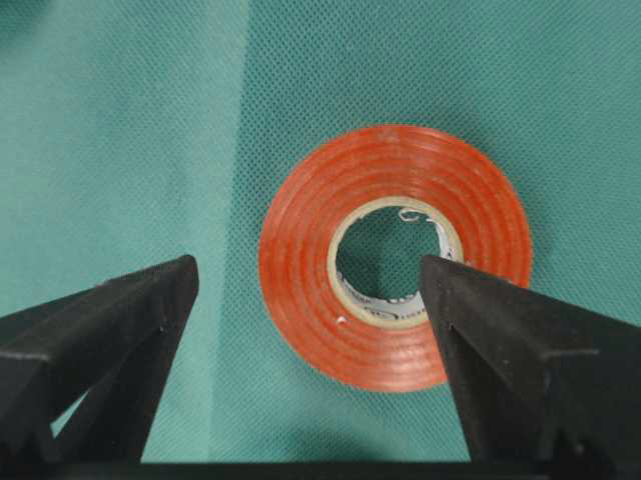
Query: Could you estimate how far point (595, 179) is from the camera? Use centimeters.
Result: 19.0 cm
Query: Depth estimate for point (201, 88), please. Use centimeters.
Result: 18.4 cm
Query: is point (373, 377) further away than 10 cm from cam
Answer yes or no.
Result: Yes
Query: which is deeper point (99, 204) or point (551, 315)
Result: Point (99, 204)
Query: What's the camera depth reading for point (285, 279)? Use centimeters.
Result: 17.7 cm
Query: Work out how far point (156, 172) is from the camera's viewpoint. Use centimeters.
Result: 18.9 cm
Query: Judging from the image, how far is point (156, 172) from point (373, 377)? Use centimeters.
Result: 8.6 cm
